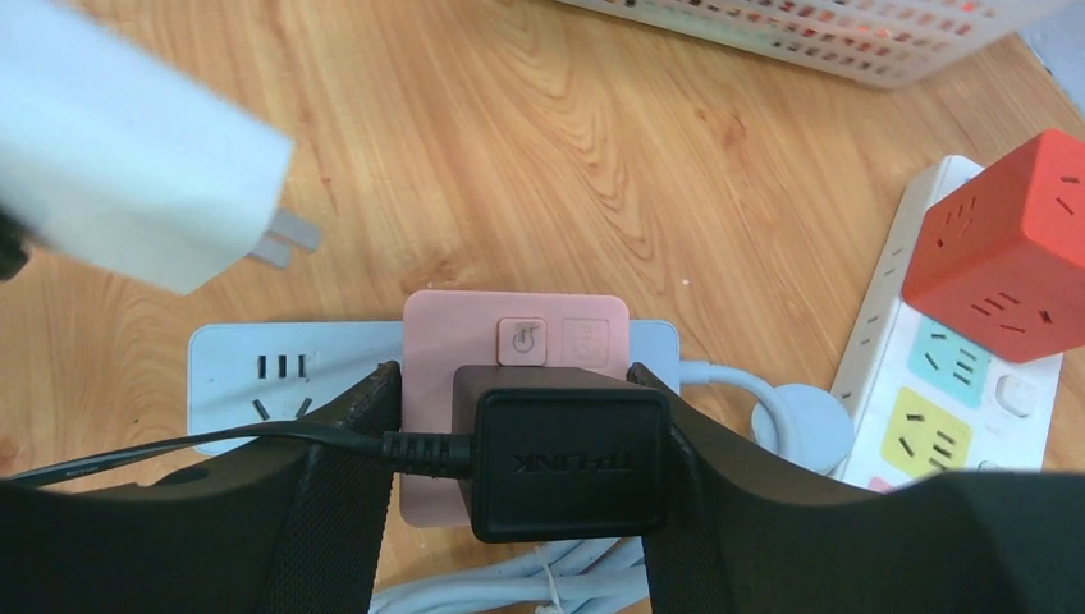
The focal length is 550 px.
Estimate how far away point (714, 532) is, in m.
0.075
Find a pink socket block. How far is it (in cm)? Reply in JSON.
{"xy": [509, 329], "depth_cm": 13.9}
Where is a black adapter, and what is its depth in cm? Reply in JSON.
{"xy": [567, 425], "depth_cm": 9.3}
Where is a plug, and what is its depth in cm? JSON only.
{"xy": [145, 169], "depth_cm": 8.6}
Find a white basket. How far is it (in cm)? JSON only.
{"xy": [875, 41], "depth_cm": 28.3}
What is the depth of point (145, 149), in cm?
8.5
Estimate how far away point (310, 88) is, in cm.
27.0
